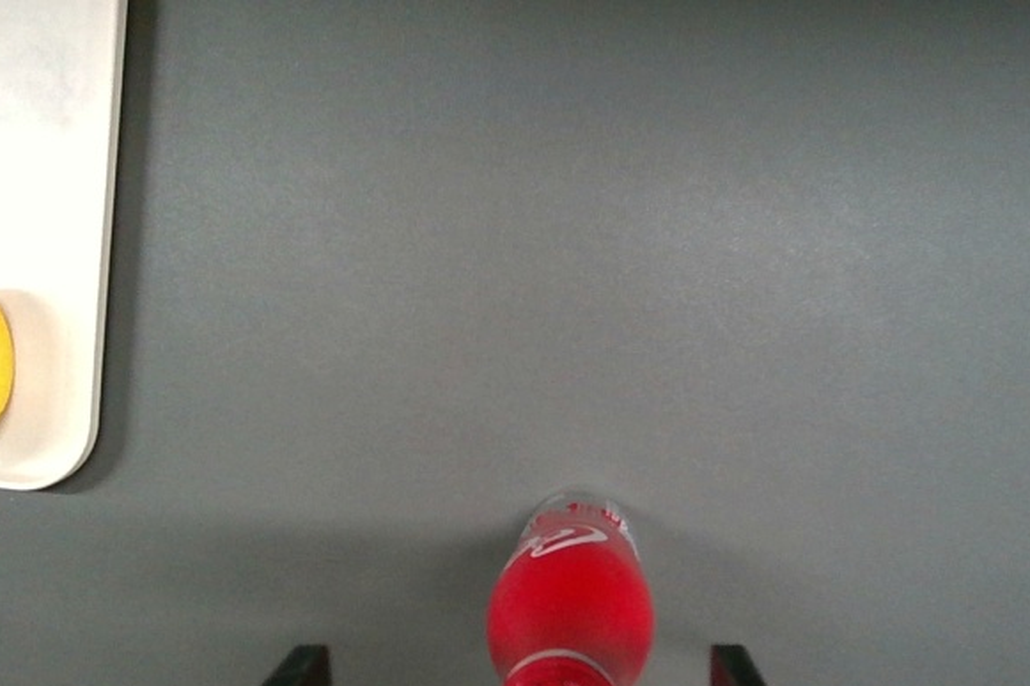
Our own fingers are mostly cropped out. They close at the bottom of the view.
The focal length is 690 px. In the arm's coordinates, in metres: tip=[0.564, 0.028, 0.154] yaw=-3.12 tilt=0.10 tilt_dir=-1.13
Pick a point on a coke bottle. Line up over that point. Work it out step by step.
Coke bottle: at (568, 647)
Spot straight below the gripper: (512, 661)
Error right in the image ~ 0.012 m
Error up in the image ~ 0.000 m
Image right, in the arm's axes = (cos(yaw), sin(yaw)) = (cos(-3.12), sin(-3.12)) = (-1.000, -0.022)
Image up, in the arm's axes = (-sin(yaw), cos(yaw)) = (0.022, -1.000)
Move = error right * image right + error up * image up = 0.012 * (-1.000, -0.022) + 0.000 * (0.022, -1.000) = (-0.012, 0.000) m
Goal = tip + move = (0.564, 0.028) + (-0.012, 0.000) = (0.552, 0.028) m
Length of the move = sqrt((-0.012)**2 + 0.000**2) = 0.012 m
Lined up before moving (within 0.02 m)? 0.012 < 0.02, so yes
